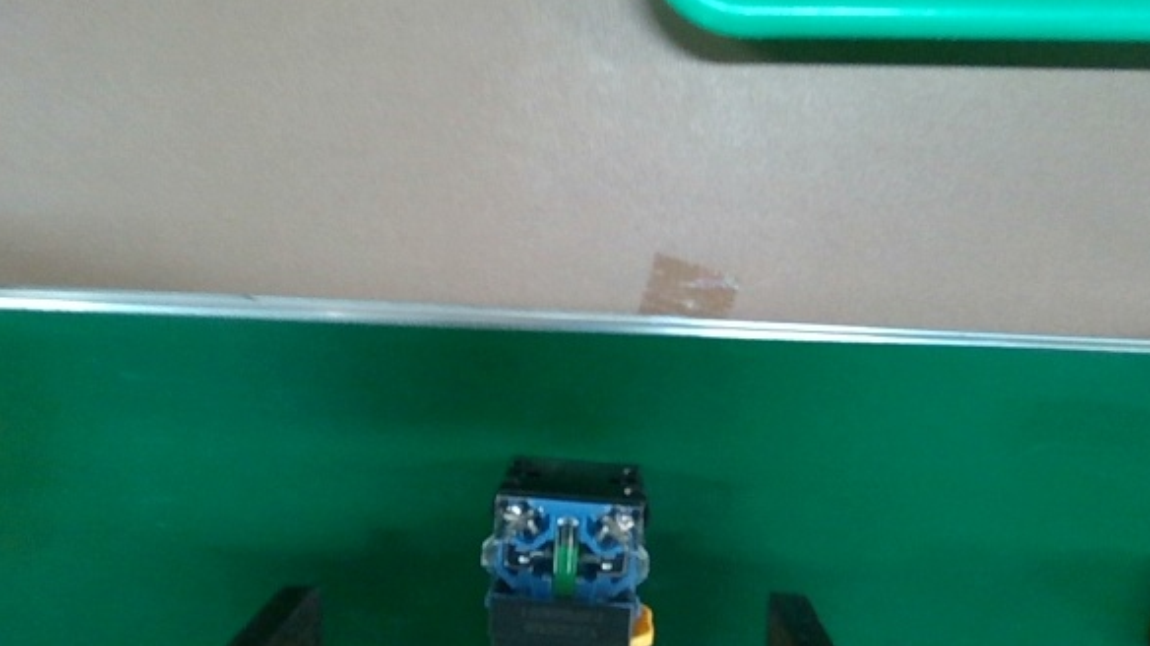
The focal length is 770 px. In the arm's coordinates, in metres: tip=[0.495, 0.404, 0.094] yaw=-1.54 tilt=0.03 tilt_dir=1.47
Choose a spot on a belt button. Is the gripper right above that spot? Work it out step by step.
Belt button: pixel (564, 578)
Going straight down, the gripper lands at: (551, 611)
Offset right in the picture ~ 0.004 m
Offset up in the picture ~ 0.014 m
Picture right, in the arm's axes = (cos(yaw), sin(yaw)) = (cos(-1.54), sin(-1.54)) = (0.031, -1.000)
Picture up, in the arm's axes = (-sin(yaw), cos(yaw)) = (1.000, 0.031)
Move = offset right * picture right + offset up * picture up = 0.004 * (0.031, -1.000) + 0.014 * (1.000, 0.031) = (0.014, -0.004) m
Target = tip + move = (0.495, 0.404) + (0.014, -0.004) = (0.509, 0.400) m
Distance to move = sqrt(0.014**2 + (-0.004)**2) = 0.015 m
Lined up (within 0.02 m)? 0.015 < 0.02, so yes
